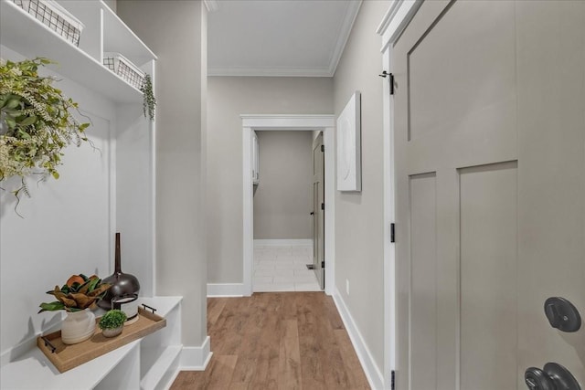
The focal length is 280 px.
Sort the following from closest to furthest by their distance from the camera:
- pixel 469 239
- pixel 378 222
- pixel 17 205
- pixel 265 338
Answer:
pixel 469 239
pixel 17 205
pixel 378 222
pixel 265 338

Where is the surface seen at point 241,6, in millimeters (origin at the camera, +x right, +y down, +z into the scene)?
(-408, -1514, 2246)

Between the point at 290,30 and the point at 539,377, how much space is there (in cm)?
279

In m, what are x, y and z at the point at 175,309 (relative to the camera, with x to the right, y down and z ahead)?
(-0.81, 0.79, 1.92)

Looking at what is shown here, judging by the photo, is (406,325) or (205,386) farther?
(205,386)

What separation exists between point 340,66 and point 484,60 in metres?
2.38

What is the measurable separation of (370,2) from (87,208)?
2189 mm

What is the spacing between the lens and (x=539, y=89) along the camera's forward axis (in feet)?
1.97

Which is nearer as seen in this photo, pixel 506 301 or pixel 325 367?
pixel 506 301

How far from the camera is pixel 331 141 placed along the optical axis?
332 cm

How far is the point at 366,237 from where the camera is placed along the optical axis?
1.94 metres

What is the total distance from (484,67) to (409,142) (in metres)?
0.47

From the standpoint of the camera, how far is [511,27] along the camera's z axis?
0.68 m

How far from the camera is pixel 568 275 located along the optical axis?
544 mm

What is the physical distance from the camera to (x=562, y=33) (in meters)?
0.54

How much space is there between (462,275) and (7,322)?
68.4 inches

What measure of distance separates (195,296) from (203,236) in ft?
1.40

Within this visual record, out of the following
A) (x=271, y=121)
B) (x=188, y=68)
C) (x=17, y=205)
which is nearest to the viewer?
(x=17, y=205)

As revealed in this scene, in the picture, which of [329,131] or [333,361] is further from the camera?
[329,131]

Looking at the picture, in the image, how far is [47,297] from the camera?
133cm

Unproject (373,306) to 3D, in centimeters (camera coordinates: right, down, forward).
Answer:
(52, 72, 180)

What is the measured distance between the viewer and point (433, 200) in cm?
103

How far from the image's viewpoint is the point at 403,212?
130 cm
